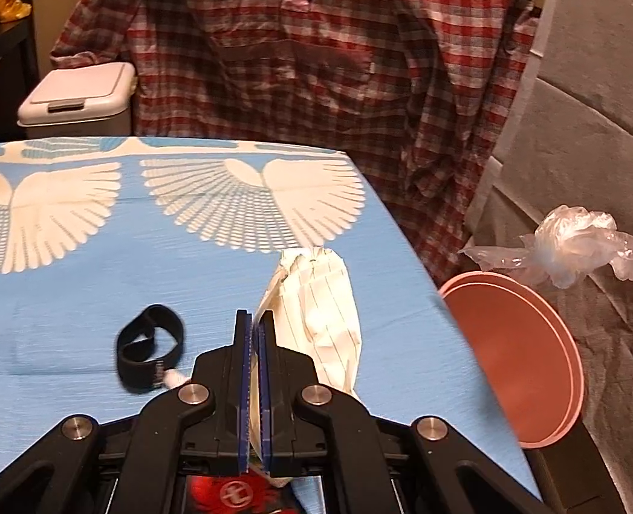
Prompt: What distance separates the point at [347, 396] from the camera?
Response: About 3.3 inches.

Prompt: the depth at the point at [75, 400]?
Response: About 7.9 inches.

Prompt: which one closer to camera, the point at [174, 357] or the point at [269, 104]?
Response: The point at [174, 357].

Prompt: Give the depth of the point at [474, 440] relative to the camera.
Response: About 9.6 inches.

Prompt: How far from the camera would you say the point at [245, 89] is?
Response: About 26.2 inches.

Prompt: what's the real distance the point at [474, 440] to the point at [174, 357]
Response: About 9.1 inches.

Prompt: How far is the point at [454, 98] from me, looking through this camera?
Response: About 19.8 inches.

